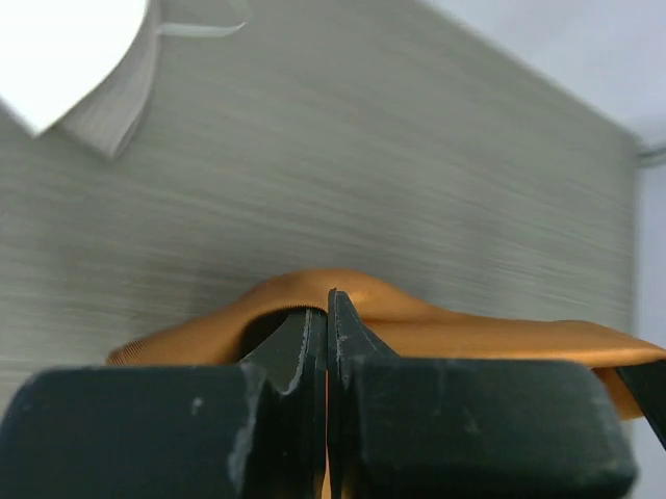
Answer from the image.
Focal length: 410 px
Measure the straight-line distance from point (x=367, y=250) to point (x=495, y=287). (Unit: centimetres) About 19.4 cm
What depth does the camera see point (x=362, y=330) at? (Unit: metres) About 0.105 m
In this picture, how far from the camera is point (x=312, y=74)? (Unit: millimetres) About 412 mm
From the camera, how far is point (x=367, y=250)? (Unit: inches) About 16.7 in
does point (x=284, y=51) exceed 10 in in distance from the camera Yes
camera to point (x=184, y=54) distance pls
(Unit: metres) About 0.353 m
